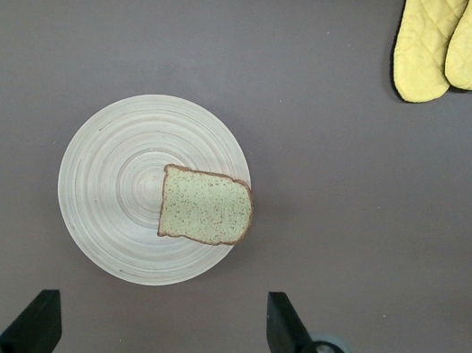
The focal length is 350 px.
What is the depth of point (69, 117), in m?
0.571
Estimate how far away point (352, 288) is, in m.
0.599
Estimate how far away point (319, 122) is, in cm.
56.7
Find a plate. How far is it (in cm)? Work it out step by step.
Location: (113, 190)
Edge pixels: (126, 280), (175, 97)
Apparent size = sqrt((175 - 126)^2 + (280 - 97)^2) = 189 px
Physical size: about 30.5 cm
Depth = focal length * physical size / apparent size = 350 * 30.5 / 189 = 56.5 cm
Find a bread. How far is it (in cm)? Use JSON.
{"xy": [205, 207], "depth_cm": 53.8}
